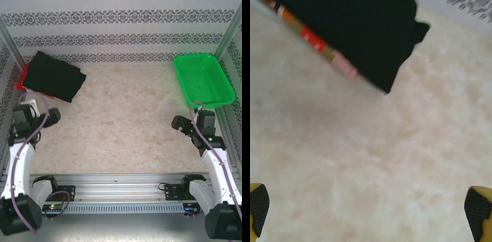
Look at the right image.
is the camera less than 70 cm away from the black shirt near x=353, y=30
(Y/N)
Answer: Y
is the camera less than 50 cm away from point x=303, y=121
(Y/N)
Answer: Y
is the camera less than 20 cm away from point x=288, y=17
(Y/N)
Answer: N
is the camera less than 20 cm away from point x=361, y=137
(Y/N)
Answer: N
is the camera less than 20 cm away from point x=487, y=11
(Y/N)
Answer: N
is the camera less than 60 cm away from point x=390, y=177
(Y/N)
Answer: Y
